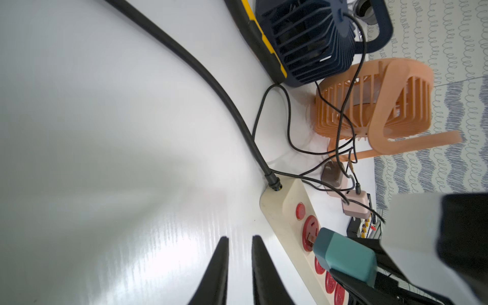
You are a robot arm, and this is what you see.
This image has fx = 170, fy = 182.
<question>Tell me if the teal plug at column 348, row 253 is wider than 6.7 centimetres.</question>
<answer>No.</answer>
